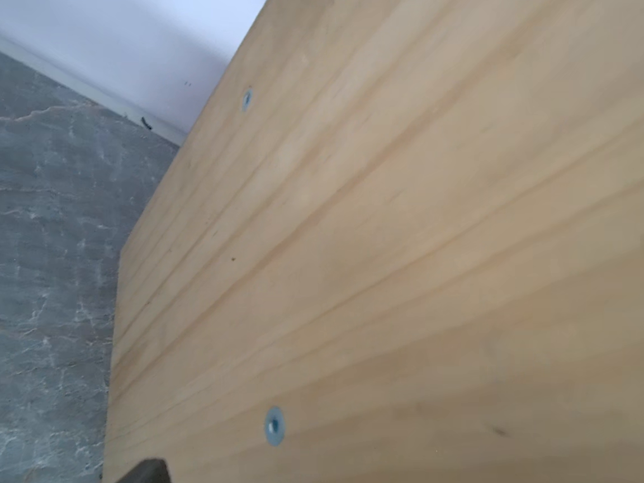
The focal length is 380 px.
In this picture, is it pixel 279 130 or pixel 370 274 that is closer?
pixel 370 274

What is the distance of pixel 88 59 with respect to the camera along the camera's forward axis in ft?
1.24

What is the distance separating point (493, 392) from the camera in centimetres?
6.4

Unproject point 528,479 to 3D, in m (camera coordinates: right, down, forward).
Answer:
(0.033, 0.036, 0.056)

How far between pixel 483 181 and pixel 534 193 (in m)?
0.01

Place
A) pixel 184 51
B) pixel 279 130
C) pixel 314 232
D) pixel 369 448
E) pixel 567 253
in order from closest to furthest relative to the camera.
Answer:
pixel 567 253
pixel 369 448
pixel 314 232
pixel 279 130
pixel 184 51

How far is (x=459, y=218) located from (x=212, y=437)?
119 mm

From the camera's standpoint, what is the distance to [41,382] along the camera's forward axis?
25.0 cm

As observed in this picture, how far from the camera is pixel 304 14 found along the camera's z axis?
0.15 meters

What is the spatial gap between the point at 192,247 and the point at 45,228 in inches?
6.88

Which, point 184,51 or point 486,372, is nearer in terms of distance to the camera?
point 486,372

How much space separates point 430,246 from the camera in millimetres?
81

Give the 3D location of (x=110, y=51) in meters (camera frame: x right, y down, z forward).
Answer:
(-0.196, -0.164, 0.374)

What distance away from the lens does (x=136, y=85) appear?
40.1 centimetres

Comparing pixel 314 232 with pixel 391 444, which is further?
pixel 314 232

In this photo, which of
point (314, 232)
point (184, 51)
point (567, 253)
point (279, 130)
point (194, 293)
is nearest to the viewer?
point (567, 253)

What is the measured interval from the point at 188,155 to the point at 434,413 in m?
0.20

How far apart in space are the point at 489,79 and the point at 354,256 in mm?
49

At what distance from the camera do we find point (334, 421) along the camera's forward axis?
0.09 metres

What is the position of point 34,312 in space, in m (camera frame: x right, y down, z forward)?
(-0.195, 0.046, 0.266)

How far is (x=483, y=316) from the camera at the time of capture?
69 millimetres

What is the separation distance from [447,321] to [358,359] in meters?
0.03

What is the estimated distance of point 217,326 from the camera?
0.507ft
